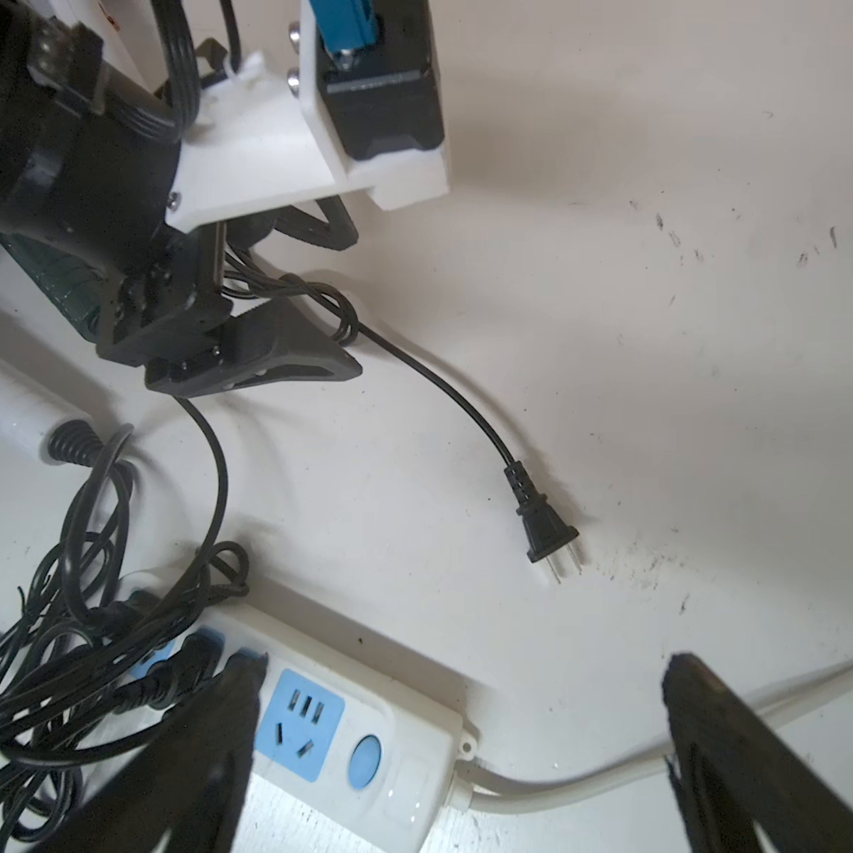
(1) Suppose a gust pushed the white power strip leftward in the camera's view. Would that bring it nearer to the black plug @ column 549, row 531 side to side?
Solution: No
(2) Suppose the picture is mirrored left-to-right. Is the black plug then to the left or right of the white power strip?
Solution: Left
